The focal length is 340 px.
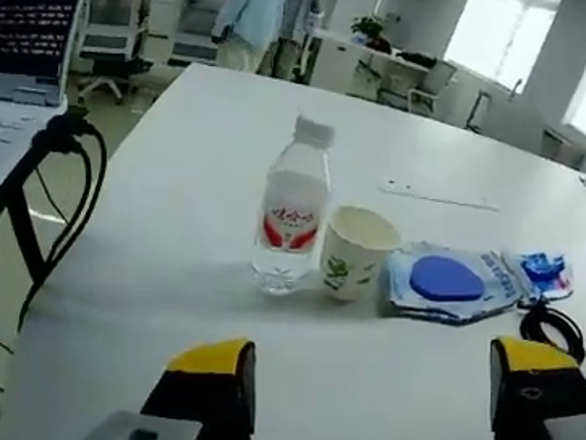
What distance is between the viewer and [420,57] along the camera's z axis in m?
3.245

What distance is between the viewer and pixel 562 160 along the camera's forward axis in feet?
6.358

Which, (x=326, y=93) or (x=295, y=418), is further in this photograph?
(x=326, y=93)

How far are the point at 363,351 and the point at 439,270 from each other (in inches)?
6.63

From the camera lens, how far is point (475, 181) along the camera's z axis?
2.371ft

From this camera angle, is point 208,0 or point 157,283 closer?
point 157,283

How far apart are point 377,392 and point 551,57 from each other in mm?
3549

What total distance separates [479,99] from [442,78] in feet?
1.587

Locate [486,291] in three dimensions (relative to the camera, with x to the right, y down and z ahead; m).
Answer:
(0.247, 0.100, 0.387)

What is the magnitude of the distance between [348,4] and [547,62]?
3865 millimetres

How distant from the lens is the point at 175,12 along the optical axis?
2.135 meters

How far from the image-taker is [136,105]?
7.820ft

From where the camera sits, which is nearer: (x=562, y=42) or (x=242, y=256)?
(x=242, y=256)

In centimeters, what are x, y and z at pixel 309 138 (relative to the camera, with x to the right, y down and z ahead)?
(1.2, -6.1, 25.2)

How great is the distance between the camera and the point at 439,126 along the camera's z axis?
1.083 metres

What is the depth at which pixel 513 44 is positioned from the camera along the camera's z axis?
9.243 feet

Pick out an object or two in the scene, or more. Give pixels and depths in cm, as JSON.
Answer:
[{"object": "white table", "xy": [379, 376], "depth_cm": 27.6}]

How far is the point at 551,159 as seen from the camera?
1.924 m
